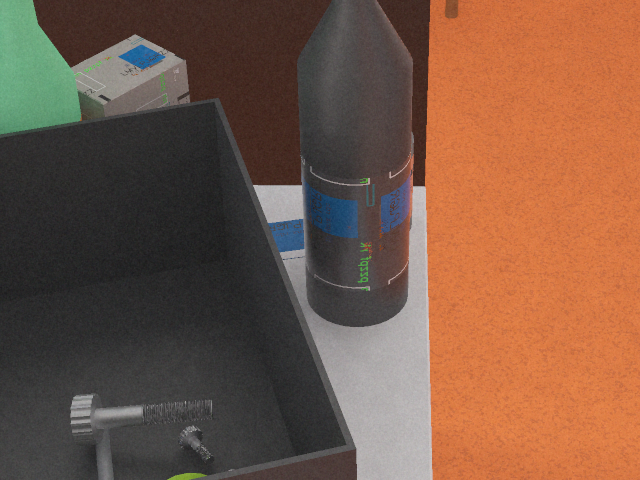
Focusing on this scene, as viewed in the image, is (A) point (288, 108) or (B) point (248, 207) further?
(A) point (288, 108)

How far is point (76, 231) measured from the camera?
115.8cm

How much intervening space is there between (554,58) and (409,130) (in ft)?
6.05

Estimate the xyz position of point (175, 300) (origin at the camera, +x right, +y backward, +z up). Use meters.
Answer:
(-0.124, -1.179, -0.052)

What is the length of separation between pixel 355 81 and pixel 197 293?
0.28m

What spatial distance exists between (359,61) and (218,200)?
0.765 ft

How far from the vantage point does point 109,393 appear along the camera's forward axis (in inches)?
43.07

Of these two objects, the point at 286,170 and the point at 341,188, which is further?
the point at 286,170

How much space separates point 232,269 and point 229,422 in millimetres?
180

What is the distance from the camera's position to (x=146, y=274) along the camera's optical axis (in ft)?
3.96

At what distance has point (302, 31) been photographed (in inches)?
63.10

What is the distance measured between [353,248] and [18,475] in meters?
0.31

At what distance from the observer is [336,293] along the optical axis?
113.3 centimetres

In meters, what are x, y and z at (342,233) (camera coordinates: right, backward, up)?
(0.018, -1.090, 0.005)

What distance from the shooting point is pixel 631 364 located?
2134mm

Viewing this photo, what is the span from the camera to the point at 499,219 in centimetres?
242.4

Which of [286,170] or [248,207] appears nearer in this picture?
[248,207]

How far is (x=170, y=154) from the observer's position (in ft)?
3.73

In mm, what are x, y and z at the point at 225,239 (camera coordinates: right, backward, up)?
(-83, -1206, 0)

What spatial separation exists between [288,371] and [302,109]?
202 mm

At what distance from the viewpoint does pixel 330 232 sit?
1094 millimetres
